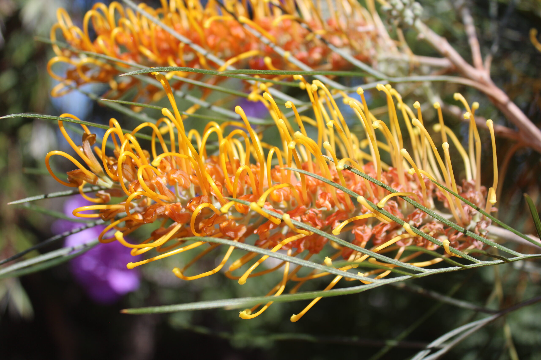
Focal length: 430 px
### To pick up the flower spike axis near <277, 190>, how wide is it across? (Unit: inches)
3.2 inches.

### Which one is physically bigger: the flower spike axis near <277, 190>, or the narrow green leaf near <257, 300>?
The flower spike axis.

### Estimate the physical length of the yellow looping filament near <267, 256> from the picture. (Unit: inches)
1.0 inches.

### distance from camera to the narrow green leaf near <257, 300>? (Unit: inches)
4.2 inches.

